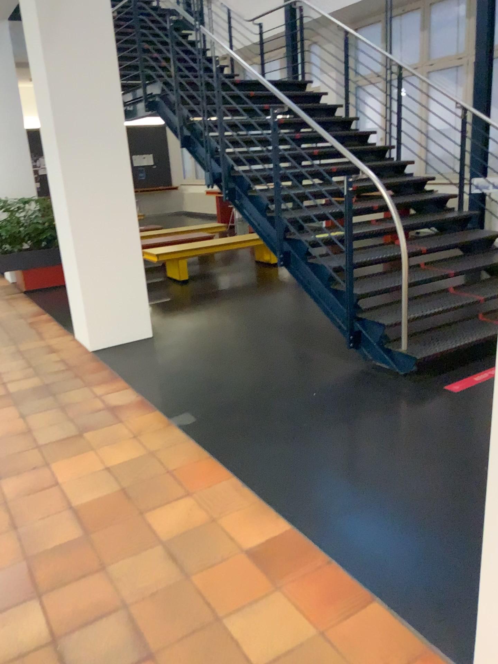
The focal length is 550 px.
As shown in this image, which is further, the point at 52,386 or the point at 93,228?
the point at 93,228

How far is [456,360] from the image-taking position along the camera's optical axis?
4051 millimetres

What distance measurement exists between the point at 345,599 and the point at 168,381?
2358mm

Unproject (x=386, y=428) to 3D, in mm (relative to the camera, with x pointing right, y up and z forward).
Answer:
(794, -591, 3145)

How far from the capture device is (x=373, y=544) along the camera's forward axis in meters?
2.20

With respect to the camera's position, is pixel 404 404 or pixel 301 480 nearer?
pixel 301 480

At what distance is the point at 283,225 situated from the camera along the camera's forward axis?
475 cm

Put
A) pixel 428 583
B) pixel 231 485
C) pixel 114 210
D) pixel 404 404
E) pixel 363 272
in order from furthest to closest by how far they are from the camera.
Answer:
1. pixel 114 210
2. pixel 363 272
3. pixel 404 404
4. pixel 231 485
5. pixel 428 583

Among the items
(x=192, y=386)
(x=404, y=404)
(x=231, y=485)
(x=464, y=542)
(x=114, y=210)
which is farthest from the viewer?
(x=114, y=210)

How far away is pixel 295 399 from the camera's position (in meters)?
3.58

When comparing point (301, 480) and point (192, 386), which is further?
point (192, 386)

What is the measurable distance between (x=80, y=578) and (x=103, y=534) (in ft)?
0.87

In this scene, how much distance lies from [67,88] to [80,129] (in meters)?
0.32

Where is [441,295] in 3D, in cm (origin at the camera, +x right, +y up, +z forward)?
(154, 23, 437)

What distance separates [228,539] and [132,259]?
3.13 m

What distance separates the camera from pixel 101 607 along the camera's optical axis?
1968 mm

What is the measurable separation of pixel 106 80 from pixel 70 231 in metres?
1.24

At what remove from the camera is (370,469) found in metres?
2.74

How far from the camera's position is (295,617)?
188cm

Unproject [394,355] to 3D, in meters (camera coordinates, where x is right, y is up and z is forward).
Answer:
(1.06, -0.22, 3.98)

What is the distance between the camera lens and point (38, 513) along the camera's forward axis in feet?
8.38

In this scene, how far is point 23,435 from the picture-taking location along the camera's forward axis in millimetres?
3340

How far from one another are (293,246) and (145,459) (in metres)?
2.43
